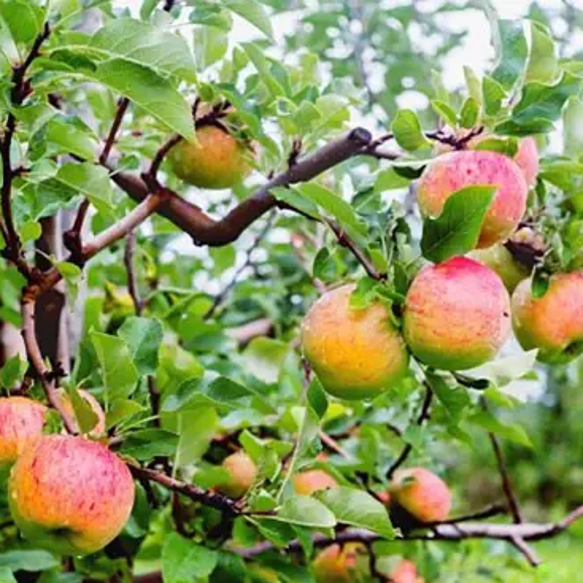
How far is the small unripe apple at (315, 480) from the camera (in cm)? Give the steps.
Opposite edges: (295, 491), (334, 478)
Physical size ≈ 4.4 cm
Apparent size = √((334 - 295)² + (491 - 478)²) = 41 px
Focal length ≈ 1120 px
Depth = focal length · physical size / apparent size = 1120 · 4.4 / 41 = 120.2 cm
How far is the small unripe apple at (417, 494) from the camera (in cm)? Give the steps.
Opposite edges: (391, 494), (452, 495)
Physical size ≈ 6.7 cm
Apparent size = √((452 - 391)² + (495 - 494)²) = 61 px
Depth = focal length · physical size / apparent size = 1120 · 6.7 / 61 = 123.0 cm
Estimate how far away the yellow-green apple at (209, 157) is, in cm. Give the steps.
Opposite edges: (167, 158), (251, 158)
Physical size ≈ 7.4 cm
Apparent size = 251 - 167 = 84 px
Depth = focal length · physical size / apparent size = 1120 · 7.4 / 84 = 98.7 cm
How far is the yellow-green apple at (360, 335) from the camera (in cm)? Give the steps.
Opposite edges: (328, 291), (375, 396)
Physical size ≈ 8.2 cm
Apparent size = √((375 - 328)² + (396 - 291)²) = 115 px
Depth = focal length · physical size / apparent size = 1120 · 8.2 / 115 = 79.9 cm
